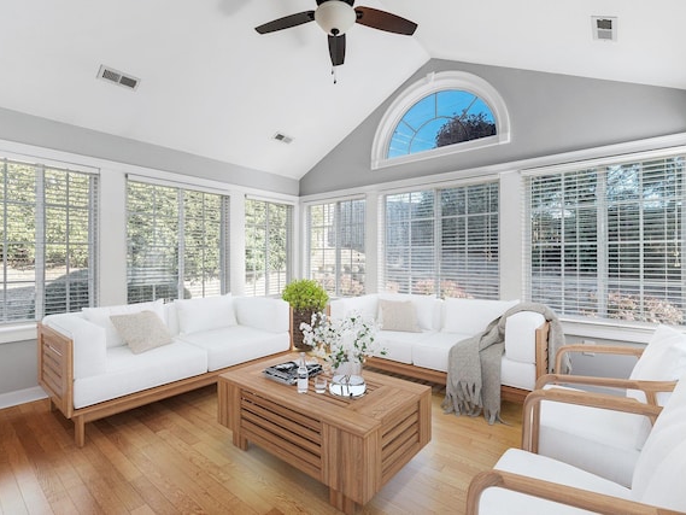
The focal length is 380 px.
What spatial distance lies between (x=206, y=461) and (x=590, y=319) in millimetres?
3620

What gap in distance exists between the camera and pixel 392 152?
531 centimetres

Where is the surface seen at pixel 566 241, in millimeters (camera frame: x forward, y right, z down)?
(3886, 2269, -158)

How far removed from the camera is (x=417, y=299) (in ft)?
14.3

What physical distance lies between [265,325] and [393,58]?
3460 millimetres

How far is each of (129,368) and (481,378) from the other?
281 cm

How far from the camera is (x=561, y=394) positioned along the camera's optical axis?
73.3 inches

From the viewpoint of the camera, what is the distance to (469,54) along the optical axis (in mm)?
4252

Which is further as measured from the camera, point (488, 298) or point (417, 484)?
point (488, 298)

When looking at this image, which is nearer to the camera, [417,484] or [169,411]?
[417,484]

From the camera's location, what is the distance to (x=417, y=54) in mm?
4686

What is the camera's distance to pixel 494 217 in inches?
172

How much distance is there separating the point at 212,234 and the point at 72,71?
2.32m

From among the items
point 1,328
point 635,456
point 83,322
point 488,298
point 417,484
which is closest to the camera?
point 635,456

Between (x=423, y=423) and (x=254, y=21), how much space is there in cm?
369

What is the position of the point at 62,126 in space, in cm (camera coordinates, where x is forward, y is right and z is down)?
(375, -275, -129)

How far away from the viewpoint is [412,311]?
4.18 meters

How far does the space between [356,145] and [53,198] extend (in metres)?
3.71

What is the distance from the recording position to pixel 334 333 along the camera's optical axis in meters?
2.49

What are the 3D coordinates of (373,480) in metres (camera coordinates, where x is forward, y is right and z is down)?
(1.98, 0.16, 1.15)

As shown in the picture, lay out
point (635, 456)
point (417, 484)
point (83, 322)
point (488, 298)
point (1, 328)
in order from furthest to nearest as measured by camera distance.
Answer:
1. point (488, 298)
2. point (1, 328)
3. point (83, 322)
4. point (417, 484)
5. point (635, 456)

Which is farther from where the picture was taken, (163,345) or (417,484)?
(163,345)

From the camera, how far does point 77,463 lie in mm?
2493
